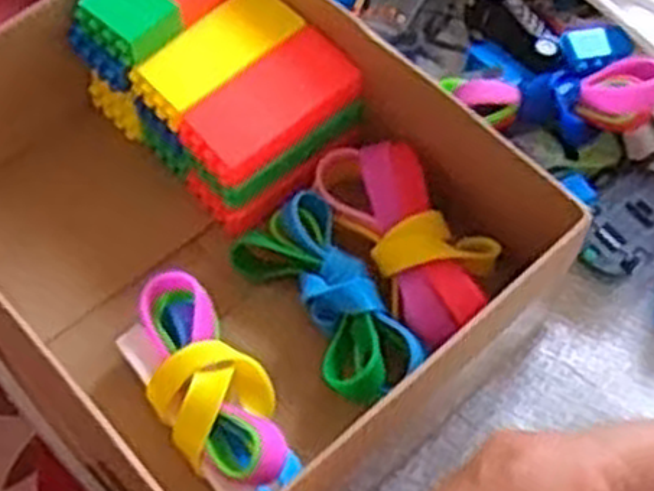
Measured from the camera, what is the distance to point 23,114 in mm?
444

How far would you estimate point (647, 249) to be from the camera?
430 mm

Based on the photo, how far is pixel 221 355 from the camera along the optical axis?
0.38 meters

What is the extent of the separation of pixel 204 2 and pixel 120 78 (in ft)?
0.15

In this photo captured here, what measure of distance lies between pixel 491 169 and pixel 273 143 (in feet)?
0.28

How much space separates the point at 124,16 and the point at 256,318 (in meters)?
0.13

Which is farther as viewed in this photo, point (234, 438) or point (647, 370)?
point (647, 370)

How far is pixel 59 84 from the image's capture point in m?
0.45

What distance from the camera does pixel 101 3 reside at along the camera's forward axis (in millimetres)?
415

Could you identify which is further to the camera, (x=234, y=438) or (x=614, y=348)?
(x=614, y=348)

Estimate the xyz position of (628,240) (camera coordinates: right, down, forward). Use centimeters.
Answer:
(11.8, -0.2, 43.0)

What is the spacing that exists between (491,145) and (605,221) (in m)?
0.08

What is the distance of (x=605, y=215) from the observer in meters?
0.43

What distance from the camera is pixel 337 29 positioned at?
41.5cm

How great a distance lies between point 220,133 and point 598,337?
0.17 metres

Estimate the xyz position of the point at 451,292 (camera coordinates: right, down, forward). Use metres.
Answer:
(0.043, 0.016, 0.380)

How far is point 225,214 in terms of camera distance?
431 mm

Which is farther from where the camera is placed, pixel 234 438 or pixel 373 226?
pixel 373 226

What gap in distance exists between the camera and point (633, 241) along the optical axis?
16.92 inches

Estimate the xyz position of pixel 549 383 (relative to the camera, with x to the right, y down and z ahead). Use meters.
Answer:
(0.084, 0.052, 0.417)

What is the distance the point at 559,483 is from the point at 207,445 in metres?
0.12
